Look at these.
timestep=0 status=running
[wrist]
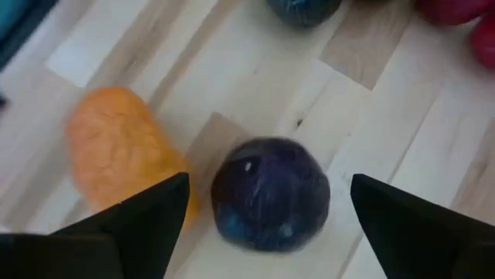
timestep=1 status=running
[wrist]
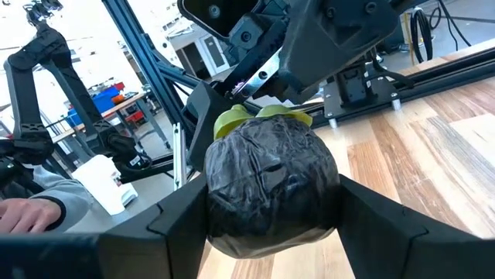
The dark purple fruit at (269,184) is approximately 4 centimetres in width.
